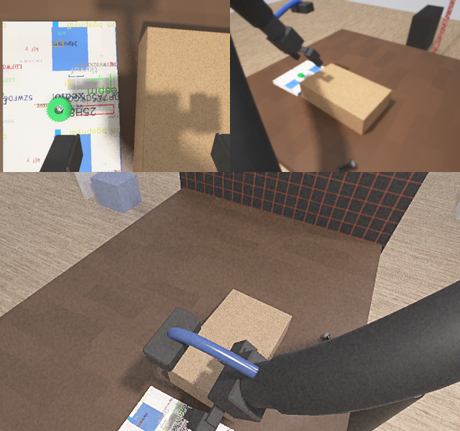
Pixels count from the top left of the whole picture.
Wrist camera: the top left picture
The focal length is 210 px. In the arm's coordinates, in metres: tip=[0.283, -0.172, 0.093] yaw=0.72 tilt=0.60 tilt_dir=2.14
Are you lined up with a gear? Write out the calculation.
Gear: at (53, 107)
Going straight down, the gripper lands at: (129, 126)
Gap right in the picture ≈ -0.083 m
Gap up in the picture ≈ 0.024 m
Picture right, in the arm's axes = (cos(yaw), sin(yaw)) = (cos(0.72), sin(0.72)) = (0.752, 0.659)
Picture up, in the arm's axes = (-sin(yaw), cos(yaw)) = (-0.659, 0.752)
Move = gap right × picture right + gap up × picture up = -0.083 × (0.752, 0.659) + 0.024 × (-0.659, 0.752) = (-0.078, -0.037) m
Target = tip + move = (0.283, -0.172) + (-0.078, -0.037) = (0.205, -0.209) m
Distance to move = √((-0.078)² + (-0.037)²) = 0.086 m
Lined up (within 0.02 m)? 0.086 ≥ 0.02, so no
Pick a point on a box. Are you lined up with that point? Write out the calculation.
Box: at (206, 102)
Going straight down, the gripper lands at: (129, 126)
Gap right in the picture ≈ 0.066 m
Gap up in the picture ≈ 0.028 m
Picture right, in the arm's axes = (cos(yaw), sin(yaw)) = (cos(0.72), sin(0.72)) = (0.752, 0.659)
Picture up, in the arm's axes = (-sin(yaw), cos(yaw)) = (-0.659, 0.752)
Move = gap right × picture right + gap up × picture up = 0.066 × (0.752, 0.659) + 0.028 × (-0.659, 0.752) = (0.031, 0.065) m
Target = tip + move = (0.283, -0.172) + (0.031, 0.065) = (0.314, -0.107) m
Distance to move = √(0.031² + 0.065²) = 0.072 m
Lined up (within 0.02 m)? 0.072 ≥ 0.02, so no
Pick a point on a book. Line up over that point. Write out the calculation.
Book: at (68, 75)
Going straight down, the gripper lands at: (129, 126)
Gap right in the picture ≈ -0.069 m
Gap up in the picture ≈ 0.059 m
Picture right, in the arm's axes = (cos(yaw), sin(yaw)) = (cos(0.72), sin(0.72)) = (0.752, 0.659)
Picture up, in the arm's axes = (-sin(yaw), cos(yaw)) = (-0.659, 0.752)
Move = gap right × picture right + gap up × picture up = -0.069 × (0.752, 0.659) + 0.059 × (-0.659, 0.752) = (-0.091, -0.001) m
Target = tip + move = (0.283, -0.172) + (-0.091, -0.001) = (0.192, -0.173) m
Distance to move = √((-0.091)² + (-0.001)²) = 0.091 m
Lined up before the move (within 0.02 m)? 0.091 ≥ 0.02, so no
